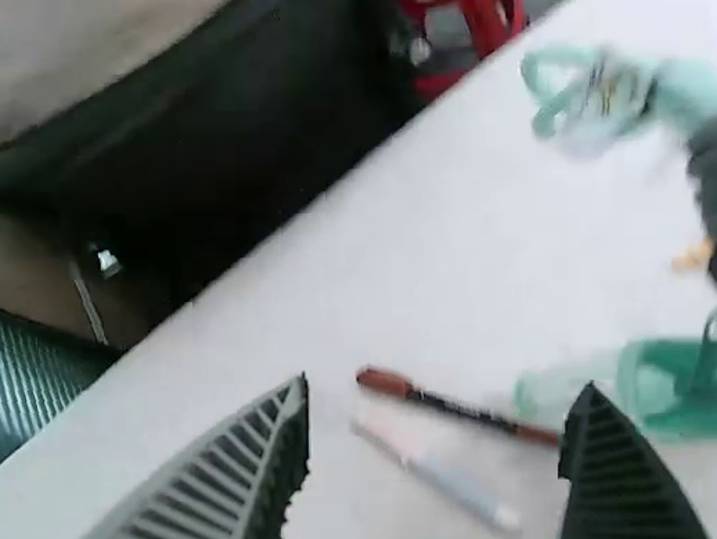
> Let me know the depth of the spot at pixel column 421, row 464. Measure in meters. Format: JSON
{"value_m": 0.433}
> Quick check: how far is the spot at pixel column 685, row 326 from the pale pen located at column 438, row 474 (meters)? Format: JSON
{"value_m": 0.190}
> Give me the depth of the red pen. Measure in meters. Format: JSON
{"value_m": 0.445}
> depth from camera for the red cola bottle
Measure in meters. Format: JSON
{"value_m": null}
